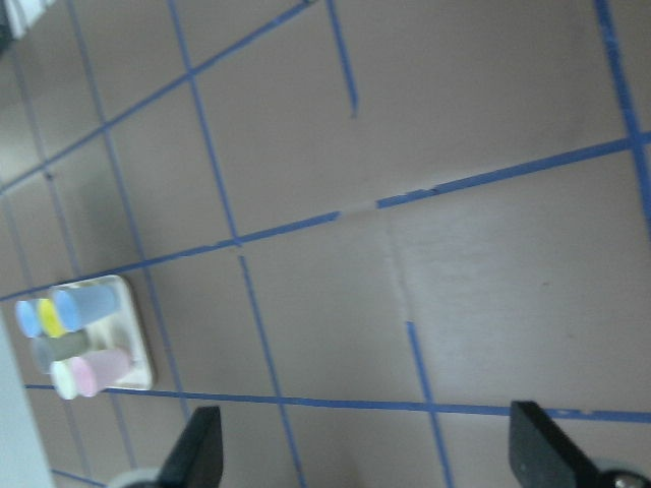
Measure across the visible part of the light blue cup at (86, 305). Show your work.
Real size ≈ 5.9 cm
Edges: (80, 287), (92, 322)
Size in pixels = √((92 − 80)² + (322 − 287)²) = 37 px
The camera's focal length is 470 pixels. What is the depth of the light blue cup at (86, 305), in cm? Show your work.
Depth = focal length × real size ÷ size in pixels = 470 × 5.9 ÷ 37 = 74.9 cm
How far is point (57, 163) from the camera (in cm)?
89.9
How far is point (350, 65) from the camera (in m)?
0.518
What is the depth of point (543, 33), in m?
0.404
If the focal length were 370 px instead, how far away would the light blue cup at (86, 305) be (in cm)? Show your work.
Depth = focal length × real size ÷ size in pixels = 370 × 5.9 ÷ 37 = 59.0 cm
